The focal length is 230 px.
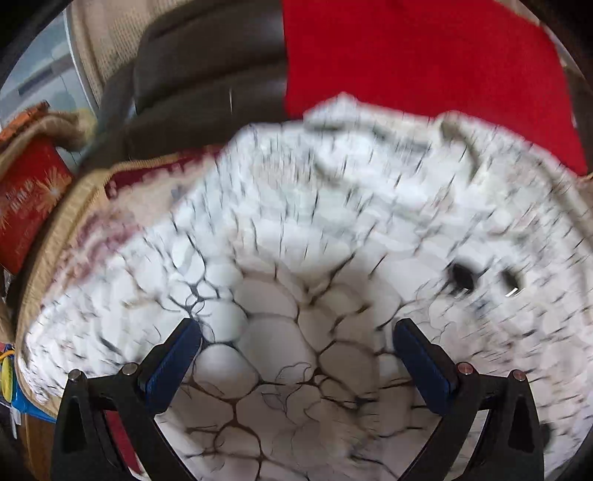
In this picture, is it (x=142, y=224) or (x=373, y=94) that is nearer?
(x=142, y=224)

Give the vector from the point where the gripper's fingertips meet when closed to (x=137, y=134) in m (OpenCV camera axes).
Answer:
(-0.373, -0.320, 0.259)

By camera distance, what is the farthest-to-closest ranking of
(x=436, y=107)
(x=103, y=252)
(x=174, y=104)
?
(x=174, y=104) → (x=436, y=107) → (x=103, y=252)

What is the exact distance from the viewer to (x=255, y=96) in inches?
13.22

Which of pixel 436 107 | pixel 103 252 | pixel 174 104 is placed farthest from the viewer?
pixel 174 104

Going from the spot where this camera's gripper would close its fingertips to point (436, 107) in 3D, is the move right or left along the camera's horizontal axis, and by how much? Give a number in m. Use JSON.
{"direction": "right", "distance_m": 0.258}

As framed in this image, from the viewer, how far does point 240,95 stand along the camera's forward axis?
0.34m

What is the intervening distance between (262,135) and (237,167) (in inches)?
1.99

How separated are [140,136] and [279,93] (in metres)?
0.34

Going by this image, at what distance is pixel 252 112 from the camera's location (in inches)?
13.55

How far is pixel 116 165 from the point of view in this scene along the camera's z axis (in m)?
0.40

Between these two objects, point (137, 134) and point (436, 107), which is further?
point (137, 134)

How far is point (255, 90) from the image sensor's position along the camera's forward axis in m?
0.33

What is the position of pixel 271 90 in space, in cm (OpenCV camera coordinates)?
(-4.2, -29.3, 33.0)

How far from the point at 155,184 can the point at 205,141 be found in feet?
0.43

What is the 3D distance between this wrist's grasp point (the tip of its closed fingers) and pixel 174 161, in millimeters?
378

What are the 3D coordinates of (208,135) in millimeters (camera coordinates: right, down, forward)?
(-162, -225, 367)

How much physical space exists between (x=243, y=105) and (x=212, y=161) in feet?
0.43

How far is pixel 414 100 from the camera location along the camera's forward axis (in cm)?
29.6

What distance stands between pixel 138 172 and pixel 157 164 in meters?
0.05

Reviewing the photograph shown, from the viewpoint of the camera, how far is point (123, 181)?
35.5 cm

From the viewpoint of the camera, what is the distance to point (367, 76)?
0.30 m

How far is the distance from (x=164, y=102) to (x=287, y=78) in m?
0.30

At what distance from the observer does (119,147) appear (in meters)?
0.41

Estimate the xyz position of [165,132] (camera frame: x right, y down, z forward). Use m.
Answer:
(-0.276, -0.259, 0.377)
